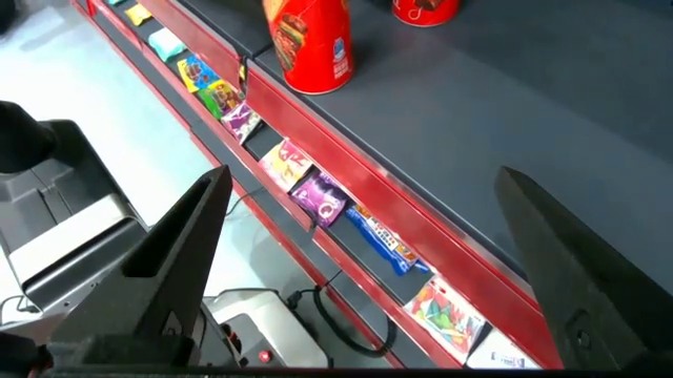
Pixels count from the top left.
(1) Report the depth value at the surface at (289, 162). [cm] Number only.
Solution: 75.6
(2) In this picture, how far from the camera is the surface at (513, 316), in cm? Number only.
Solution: 22.2
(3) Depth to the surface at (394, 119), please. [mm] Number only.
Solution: 285
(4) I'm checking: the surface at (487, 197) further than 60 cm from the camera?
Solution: No
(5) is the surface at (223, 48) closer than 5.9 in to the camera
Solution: No
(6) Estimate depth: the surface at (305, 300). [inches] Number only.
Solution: 41.4
